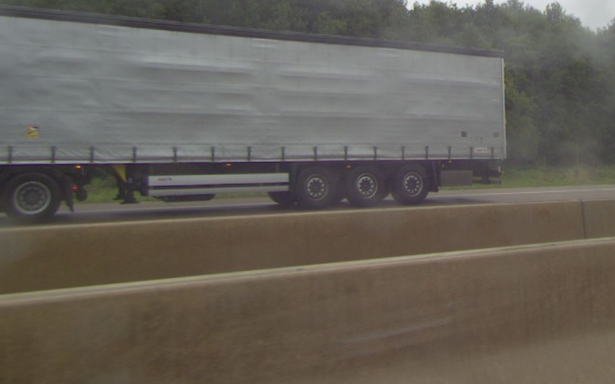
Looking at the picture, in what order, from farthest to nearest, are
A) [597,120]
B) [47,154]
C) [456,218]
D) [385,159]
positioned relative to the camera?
1. [597,120]
2. [385,159]
3. [47,154]
4. [456,218]

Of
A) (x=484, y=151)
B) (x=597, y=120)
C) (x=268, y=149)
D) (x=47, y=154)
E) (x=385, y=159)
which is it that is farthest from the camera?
(x=597, y=120)

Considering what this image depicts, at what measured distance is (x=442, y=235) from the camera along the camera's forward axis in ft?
19.1

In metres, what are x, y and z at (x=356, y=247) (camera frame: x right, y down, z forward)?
(0.42, 0.45, 5.53)

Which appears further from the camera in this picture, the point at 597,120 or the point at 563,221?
the point at 597,120

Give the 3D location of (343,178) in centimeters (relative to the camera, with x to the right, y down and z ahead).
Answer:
(89, -32, 1599)

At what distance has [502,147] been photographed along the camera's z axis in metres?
17.6

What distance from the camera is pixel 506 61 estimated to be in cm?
1784

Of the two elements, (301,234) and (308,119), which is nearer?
(301,234)

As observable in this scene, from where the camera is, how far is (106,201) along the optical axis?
4.90 metres

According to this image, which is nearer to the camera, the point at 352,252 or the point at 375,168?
the point at 352,252

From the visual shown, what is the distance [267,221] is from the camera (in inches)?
207

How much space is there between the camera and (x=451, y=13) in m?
68.6

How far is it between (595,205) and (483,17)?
63388 mm

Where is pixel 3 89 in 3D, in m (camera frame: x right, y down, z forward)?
(-5.62, -1.91, 13.44)

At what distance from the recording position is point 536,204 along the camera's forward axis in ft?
20.4

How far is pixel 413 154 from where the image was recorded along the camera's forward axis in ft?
53.8

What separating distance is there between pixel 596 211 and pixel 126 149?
33.6 feet

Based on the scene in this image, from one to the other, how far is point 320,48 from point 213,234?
36.3ft

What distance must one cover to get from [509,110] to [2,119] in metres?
12.0

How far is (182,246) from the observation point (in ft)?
16.6

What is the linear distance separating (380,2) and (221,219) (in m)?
63.0

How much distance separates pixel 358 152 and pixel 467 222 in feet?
33.5
